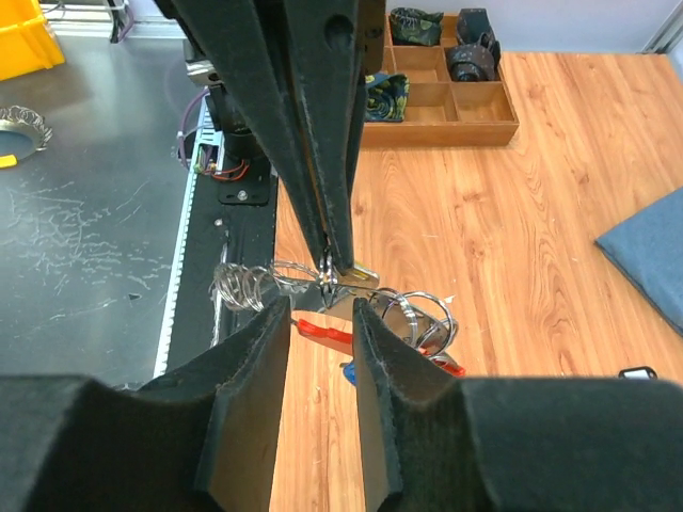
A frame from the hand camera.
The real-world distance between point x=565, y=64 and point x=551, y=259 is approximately 416 mm.
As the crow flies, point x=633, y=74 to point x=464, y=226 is 484 mm.
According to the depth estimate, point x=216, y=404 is 61 mm from the camera.
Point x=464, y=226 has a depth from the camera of 585 mm.
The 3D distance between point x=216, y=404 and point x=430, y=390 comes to 35 mm.
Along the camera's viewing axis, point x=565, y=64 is 749 mm out.
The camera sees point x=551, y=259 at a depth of 566 mm.
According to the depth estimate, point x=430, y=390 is 70 mm from the camera.
